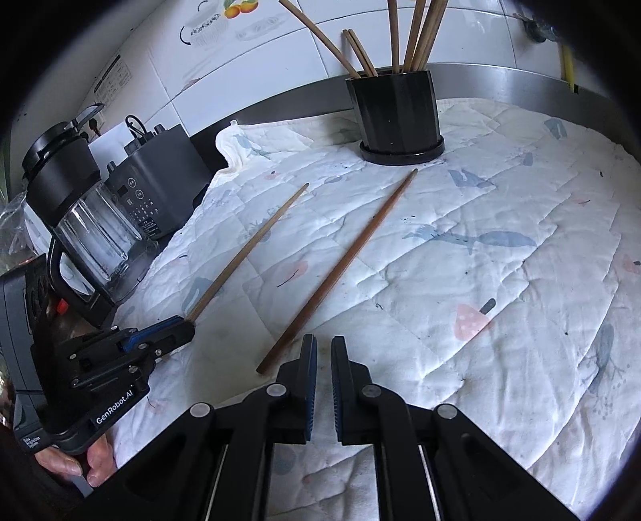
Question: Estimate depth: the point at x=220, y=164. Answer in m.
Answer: Approximately 0.432 metres.

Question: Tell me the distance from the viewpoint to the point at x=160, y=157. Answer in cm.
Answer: About 29.1 centimetres from the camera.

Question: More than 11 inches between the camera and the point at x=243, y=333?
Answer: No

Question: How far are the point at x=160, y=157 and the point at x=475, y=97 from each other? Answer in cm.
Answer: I get 50.2 centimetres.

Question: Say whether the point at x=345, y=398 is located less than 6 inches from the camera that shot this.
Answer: Yes

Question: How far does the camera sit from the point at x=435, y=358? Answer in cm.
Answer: That's 11.2 centimetres.

